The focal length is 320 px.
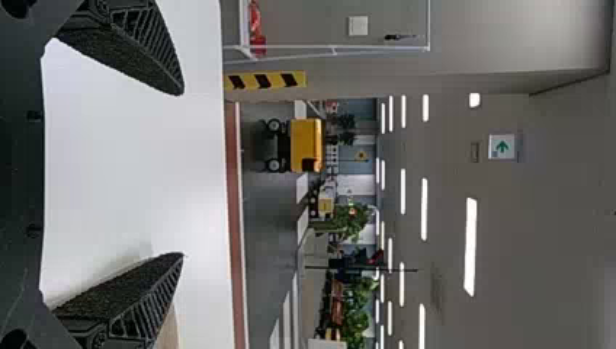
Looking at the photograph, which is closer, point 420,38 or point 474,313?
point 420,38

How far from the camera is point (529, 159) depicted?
9.287ft

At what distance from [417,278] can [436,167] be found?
2.93 metres

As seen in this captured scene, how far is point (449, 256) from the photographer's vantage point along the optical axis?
508.3cm

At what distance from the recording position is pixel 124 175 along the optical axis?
38.2 centimetres

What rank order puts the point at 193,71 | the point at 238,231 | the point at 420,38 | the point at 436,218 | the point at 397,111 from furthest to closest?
the point at 397,111 → the point at 436,218 → the point at 238,231 → the point at 420,38 → the point at 193,71

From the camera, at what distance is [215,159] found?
2.151ft

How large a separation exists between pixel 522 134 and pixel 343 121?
275.04 inches

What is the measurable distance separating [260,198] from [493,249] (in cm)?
280.9

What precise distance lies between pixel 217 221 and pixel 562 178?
9.058ft

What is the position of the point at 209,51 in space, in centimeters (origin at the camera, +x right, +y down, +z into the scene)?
(-19.8, -24.6, 63.4)

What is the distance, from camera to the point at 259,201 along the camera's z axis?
13.058ft

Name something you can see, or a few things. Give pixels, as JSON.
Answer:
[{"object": "towel", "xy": [169, 333]}]

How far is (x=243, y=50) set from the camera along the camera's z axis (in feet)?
6.33

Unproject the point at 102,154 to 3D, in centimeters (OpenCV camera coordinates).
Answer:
(-22.9, -2.0, 34.8)

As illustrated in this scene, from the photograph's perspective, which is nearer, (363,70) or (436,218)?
(363,70)

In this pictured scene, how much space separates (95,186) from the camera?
33.8cm

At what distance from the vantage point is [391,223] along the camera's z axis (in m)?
9.11
